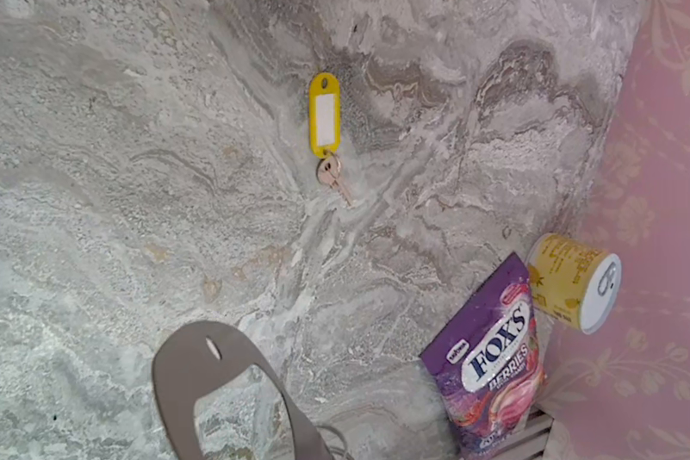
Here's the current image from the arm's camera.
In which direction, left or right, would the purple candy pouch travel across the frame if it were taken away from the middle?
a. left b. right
b.

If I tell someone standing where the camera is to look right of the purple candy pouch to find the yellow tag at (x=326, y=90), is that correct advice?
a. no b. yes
a.

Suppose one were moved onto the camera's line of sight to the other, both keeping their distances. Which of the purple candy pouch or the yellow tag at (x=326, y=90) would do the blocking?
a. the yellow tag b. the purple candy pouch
a.

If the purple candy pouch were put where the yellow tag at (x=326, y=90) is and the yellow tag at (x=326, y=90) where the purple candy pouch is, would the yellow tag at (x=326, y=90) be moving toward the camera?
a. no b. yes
a.

